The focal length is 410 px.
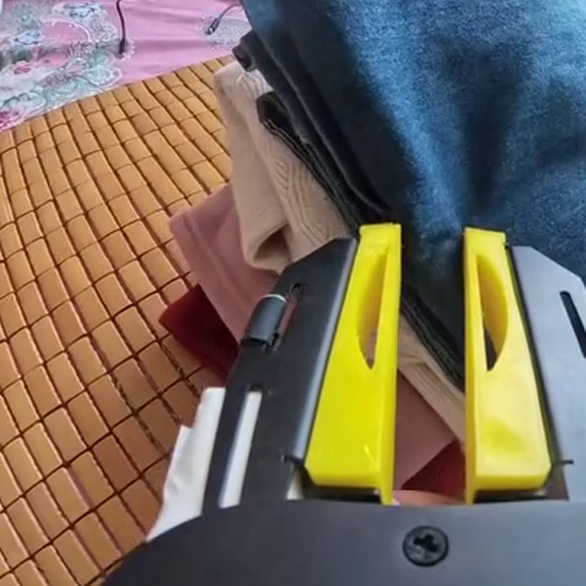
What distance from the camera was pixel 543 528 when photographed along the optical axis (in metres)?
0.046

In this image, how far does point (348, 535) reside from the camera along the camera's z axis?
2.13 inches

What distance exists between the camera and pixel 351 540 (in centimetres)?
5.4

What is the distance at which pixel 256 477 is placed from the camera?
70 millimetres

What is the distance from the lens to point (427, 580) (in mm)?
46

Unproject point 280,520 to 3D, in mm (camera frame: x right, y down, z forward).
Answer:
(-4, 34, 58)

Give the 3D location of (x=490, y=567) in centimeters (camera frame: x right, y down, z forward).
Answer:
(2.3, 3.9, 4.5)

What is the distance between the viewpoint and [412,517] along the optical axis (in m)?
0.054

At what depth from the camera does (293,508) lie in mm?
59

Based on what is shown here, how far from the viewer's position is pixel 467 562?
46 millimetres

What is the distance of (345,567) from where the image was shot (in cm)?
5.1
